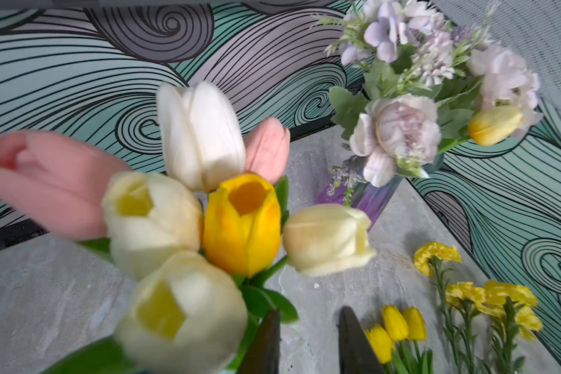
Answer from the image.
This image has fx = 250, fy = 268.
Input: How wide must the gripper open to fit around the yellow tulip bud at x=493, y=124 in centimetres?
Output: around 3.0cm
